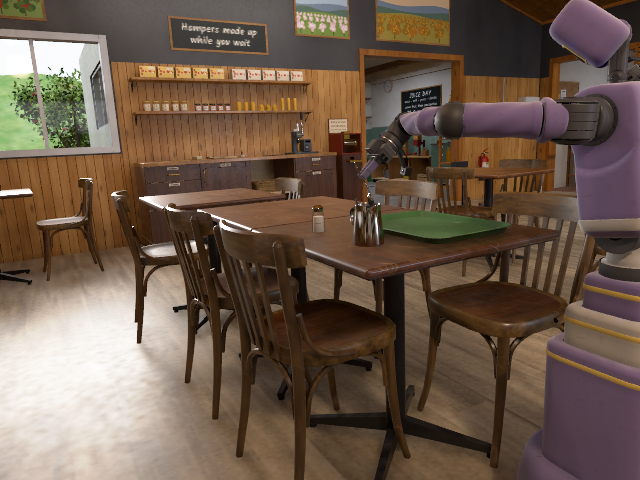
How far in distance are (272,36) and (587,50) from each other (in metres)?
5.207

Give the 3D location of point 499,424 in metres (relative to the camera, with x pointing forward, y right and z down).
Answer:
(1.475, 0.557, 0.573)

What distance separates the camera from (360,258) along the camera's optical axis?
3.759ft

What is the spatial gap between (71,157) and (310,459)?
4396mm

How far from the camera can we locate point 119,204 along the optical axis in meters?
2.411

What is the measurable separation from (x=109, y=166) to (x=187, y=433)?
3997 millimetres

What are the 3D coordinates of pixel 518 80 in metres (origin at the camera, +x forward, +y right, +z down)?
(7.907, 3.302, -2.653)

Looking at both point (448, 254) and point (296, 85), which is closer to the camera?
point (448, 254)

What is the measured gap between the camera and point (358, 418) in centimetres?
166.0

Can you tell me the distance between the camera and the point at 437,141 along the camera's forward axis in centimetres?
969.9

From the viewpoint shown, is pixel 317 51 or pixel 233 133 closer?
pixel 233 133

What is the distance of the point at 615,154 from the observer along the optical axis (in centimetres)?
100.4

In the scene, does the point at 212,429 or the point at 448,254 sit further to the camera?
the point at 212,429

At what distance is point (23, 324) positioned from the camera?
294.4 centimetres

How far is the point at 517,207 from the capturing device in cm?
180.1

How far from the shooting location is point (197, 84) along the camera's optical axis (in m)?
5.338

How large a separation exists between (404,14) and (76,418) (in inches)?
252.76

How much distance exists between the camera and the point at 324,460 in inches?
61.20

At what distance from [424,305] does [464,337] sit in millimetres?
515

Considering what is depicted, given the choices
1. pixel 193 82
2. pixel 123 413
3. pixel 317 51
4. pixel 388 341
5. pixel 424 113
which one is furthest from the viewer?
pixel 317 51

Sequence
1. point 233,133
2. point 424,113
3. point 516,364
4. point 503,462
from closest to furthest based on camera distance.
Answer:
point 424,113 → point 503,462 → point 516,364 → point 233,133

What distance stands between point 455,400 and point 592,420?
0.820 metres

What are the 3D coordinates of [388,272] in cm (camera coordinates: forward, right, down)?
(106.9, 15.4, 7.3)
